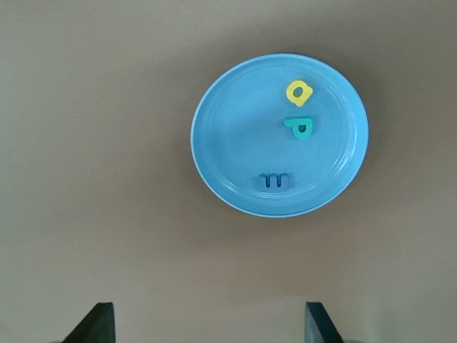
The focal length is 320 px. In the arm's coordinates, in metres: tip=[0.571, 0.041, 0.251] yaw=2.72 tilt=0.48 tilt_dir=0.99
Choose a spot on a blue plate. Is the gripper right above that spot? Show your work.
Blue plate: pixel (276, 156)
Where the gripper would land: (239, 125)
Offset right in the picture ≈ 0.044 m
Offset up in the picture ≈ -0.038 m
Picture right, in the arm's axes = (cos(yaw), sin(yaw)) = (cos(2.72), sin(2.72)) = (-0.912, 0.409)
Picture up, in the arm's axes = (-sin(yaw), cos(yaw)) = (-0.409, -0.912)
Move = offset right × picture right + offset up × picture up = 0.044 × (-0.912, 0.409) + (-0.038) × (-0.409, -0.912) = (-0.025, 0.053) m
New position = tip + move = (0.571, 0.041) + (-0.025, 0.053) = (0.546, 0.094) m
Length of the move = √((-0.025)² + 0.053²) = 0.059 m
Lined up (within 0.02 m)? 0.059 ≥ 0.02, so no
